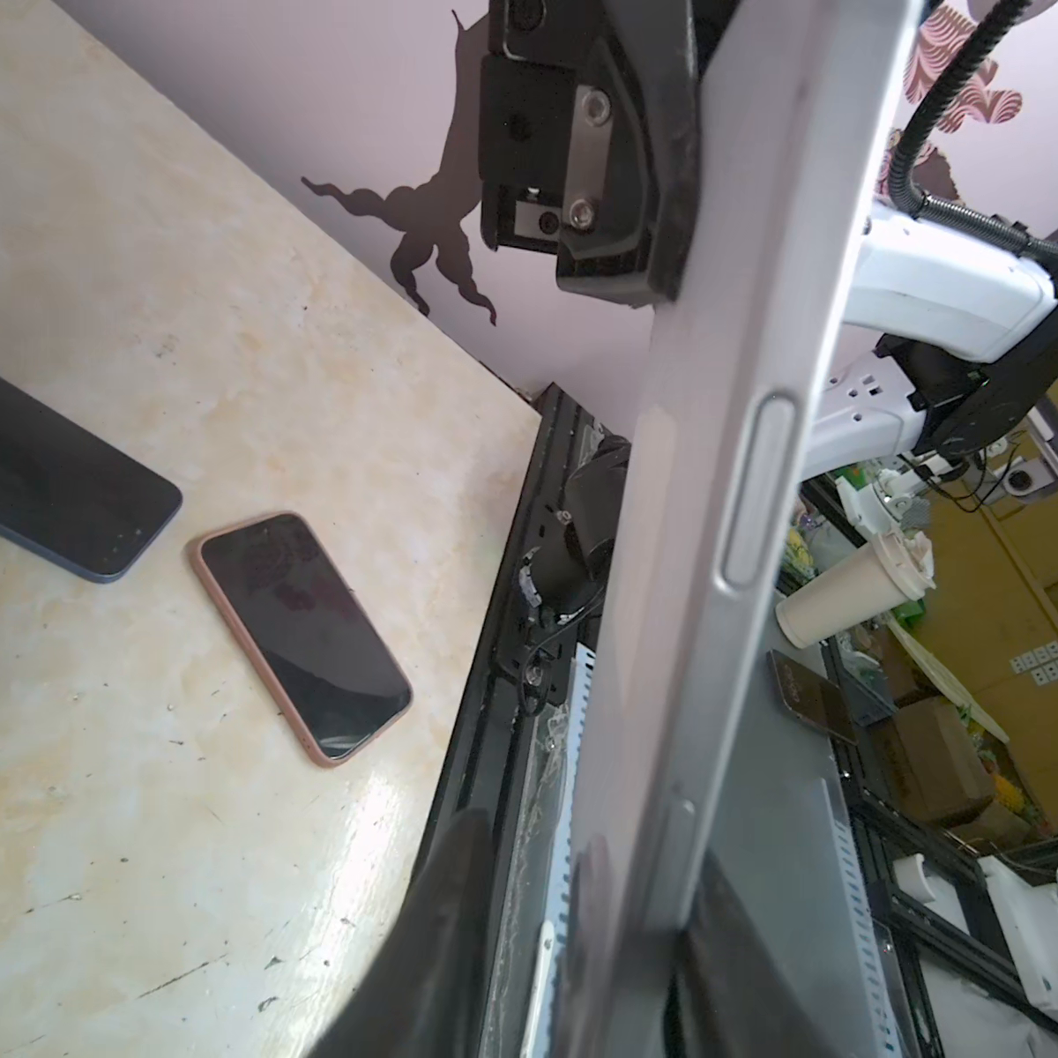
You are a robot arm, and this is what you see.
What width must the gripper clear to close on the pink case?
A: 3 inches
B: 2 inches
A
How much length does the pink case have?
A: 3 inches
B: 13 inches
C: 6 inches
C
Could you estimate how far the pink case is from the camera?
A: 13 inches
B: 40 inches
C: 8 inches
D: 23 inches
A
